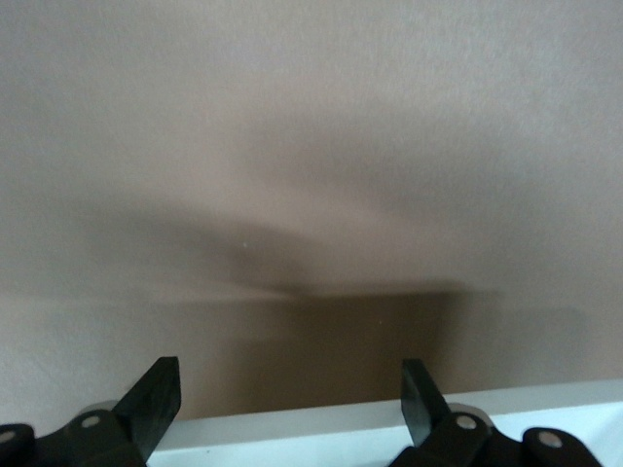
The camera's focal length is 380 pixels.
Question: Now determine: the spot at 483,340 or the spot at 50,51, which is farther from the camera?
Answer: Seen from the camera, of the spot at 483,340 and the spot at 50,51 the further one is the spot at 483,340.

Question: Along the viewing direction, how far away is the spot at 41,116? [centimetres]
Answer: The depth of the spot at 41,116 is 15.8 cm.

Question: distance camera the spot at 573,234
[centimetres]
Answer: The z-distance from the camera to the spot at 573,234 is 21.8 cm.

Question: How much distance separates the camera from the spot at 120,184? [centimetres]
Answer: Measured from the camera, the spot at 120,184 is 17.5 cm away.

Question: checking depth order, the spot at 473,442 or the spot at 181,112 nearer the camera?
Answer: When the spot at 473,442 and the spot at 181,112 are compared by distance to the camera, the closer is the spot at 473,442.

